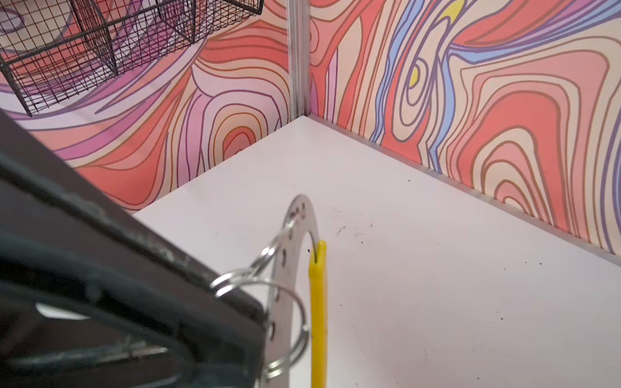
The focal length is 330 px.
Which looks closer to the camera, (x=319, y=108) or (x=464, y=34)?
(x=464, y=34)

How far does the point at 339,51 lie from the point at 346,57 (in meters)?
0.021

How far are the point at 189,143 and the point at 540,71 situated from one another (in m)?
0.587

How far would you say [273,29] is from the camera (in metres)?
0.736

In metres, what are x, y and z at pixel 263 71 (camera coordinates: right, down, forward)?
(-0.114, -0.255, 0.761)

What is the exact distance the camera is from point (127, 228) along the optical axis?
5.7 centimetres

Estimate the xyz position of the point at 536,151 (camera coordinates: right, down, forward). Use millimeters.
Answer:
(321, -54, 569)

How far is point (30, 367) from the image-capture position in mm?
59

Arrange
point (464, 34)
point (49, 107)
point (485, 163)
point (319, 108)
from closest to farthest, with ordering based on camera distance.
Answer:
point (49, 107) → point (464, 34) → point (485, 163) → point (319, 108)

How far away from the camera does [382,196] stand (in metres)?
0.621

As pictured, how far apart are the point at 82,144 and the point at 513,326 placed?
690 millimetres

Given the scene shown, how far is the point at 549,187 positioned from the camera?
22.68 inches

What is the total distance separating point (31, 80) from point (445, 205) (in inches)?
26.55

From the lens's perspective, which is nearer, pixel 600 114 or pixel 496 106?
pixel 600 114

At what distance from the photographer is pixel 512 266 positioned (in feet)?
1.679

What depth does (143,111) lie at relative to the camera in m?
0.587

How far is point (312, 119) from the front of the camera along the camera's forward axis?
82.2cm
